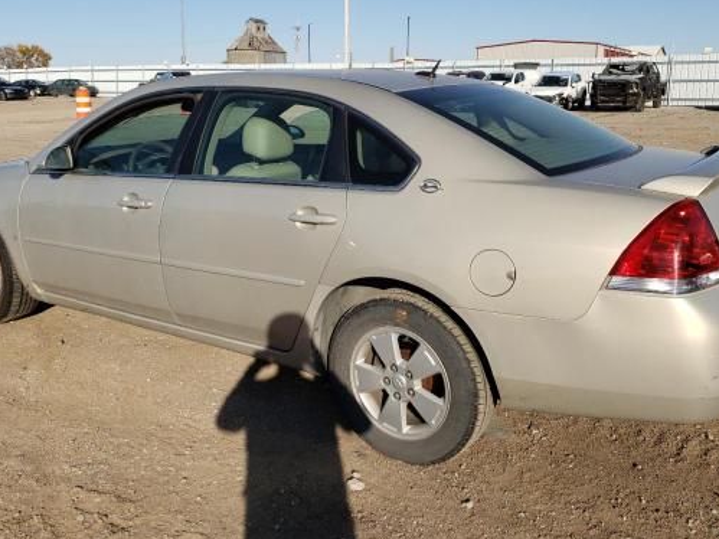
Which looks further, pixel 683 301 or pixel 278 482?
pixel 278 482

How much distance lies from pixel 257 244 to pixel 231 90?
0.83 metres

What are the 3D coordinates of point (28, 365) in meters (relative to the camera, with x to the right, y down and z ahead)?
(-1.81, 0.52, 4.00)

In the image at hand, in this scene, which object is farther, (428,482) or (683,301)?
(428,482)

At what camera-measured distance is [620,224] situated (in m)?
2.41

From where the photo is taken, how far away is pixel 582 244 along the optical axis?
2439 millimetres

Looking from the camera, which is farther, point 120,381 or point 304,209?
point 120,381

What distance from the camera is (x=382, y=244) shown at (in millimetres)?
2802

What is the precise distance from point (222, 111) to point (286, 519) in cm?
187

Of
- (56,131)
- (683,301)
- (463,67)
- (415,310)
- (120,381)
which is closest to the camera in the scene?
(683,301)

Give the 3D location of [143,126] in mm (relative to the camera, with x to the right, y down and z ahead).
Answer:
(-1144, -760, 3831)

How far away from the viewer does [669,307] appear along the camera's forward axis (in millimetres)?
2341

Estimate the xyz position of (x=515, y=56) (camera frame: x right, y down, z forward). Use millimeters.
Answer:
(14685, -20059, 67784)

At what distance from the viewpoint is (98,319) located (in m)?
4.70

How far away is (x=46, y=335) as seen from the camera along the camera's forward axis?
4.41m

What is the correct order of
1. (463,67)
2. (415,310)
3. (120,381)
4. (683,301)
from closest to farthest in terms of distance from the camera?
(683,301)
(415,310)
(120,381)
(463,67)

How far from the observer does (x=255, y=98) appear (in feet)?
11.2

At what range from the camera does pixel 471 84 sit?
3.61 metres

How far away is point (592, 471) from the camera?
294 centimetres

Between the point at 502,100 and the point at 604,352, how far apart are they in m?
1.48

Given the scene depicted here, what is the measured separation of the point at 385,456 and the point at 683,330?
4.27 ft

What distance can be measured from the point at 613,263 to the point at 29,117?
96.3 feet

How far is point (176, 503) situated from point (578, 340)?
62.5 inches
